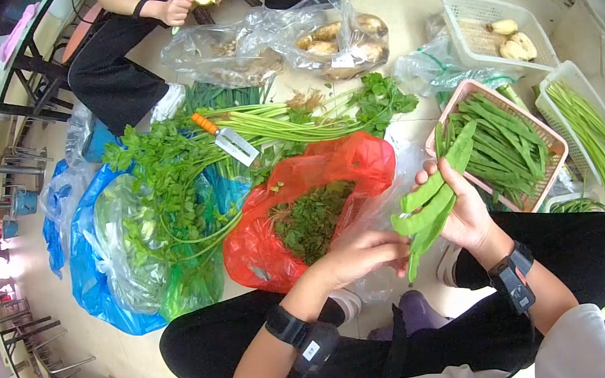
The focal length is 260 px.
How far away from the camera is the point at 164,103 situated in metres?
0.823

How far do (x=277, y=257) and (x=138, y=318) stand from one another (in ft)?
1.694

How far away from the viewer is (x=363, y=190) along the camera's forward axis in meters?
0.521

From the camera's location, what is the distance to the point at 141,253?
1.800ft

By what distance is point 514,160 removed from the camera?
1.473 feet

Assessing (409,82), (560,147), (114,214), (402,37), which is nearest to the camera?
(560,147)

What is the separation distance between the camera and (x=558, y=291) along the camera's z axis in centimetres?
19.4

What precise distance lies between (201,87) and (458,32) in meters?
0.794

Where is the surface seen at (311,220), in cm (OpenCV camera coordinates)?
(2.2, 7.7, 64.7)

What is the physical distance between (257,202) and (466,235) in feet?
1.612

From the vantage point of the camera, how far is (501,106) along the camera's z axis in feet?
1.632

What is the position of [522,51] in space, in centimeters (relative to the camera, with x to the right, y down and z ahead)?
(62.1, -46.0, 50.5)

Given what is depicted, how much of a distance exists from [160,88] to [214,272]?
0.647 m

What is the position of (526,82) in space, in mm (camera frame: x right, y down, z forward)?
(697, -395, 577)

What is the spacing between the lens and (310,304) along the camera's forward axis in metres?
0.293

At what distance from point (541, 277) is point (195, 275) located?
686 mm

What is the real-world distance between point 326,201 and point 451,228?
373 millimetres

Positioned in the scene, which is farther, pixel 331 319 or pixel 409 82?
pixel 409 82

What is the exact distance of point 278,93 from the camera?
79.0 cm

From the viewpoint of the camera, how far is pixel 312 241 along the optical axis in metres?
0.670

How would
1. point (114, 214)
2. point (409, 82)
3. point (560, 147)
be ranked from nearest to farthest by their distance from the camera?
point (560, 147) → point (114, 214) → point (409, 82)

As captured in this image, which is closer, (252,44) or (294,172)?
(294,172)
